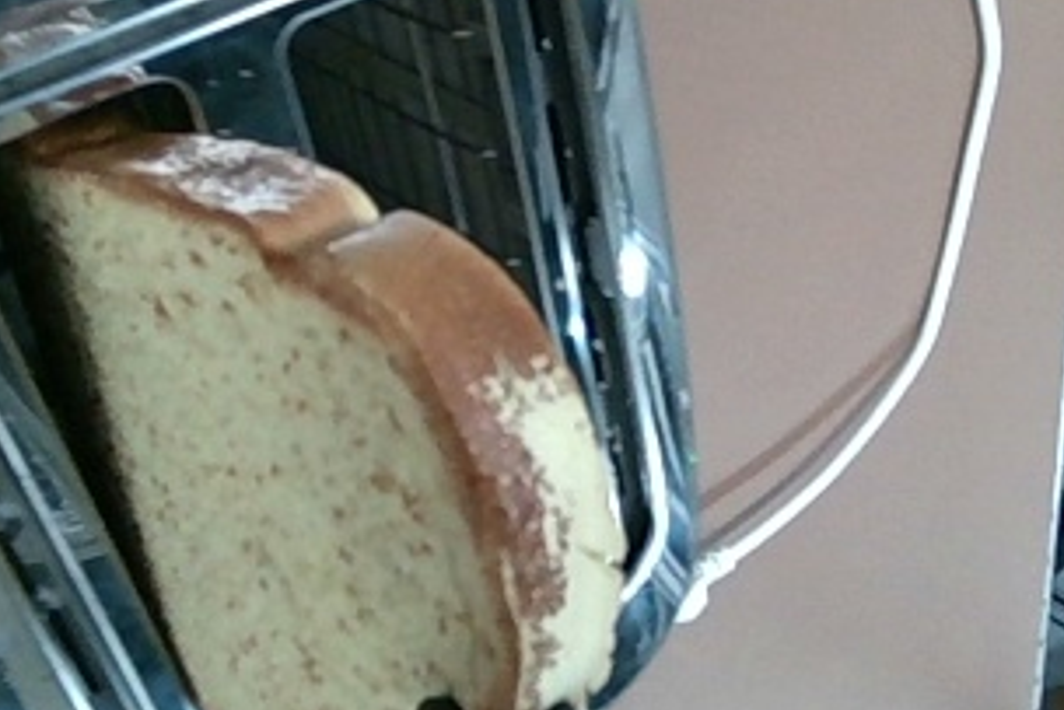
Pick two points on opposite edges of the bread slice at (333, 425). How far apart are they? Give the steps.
Actual size ≈ 7.9 cm
Opposite edges: (198, 134), (463, 705)
Size in pixels = sqrt((463 - 198)^2 + (705 - 134)^2) = 629 px
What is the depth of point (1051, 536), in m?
0.851
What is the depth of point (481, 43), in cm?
23.3
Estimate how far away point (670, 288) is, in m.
0.277
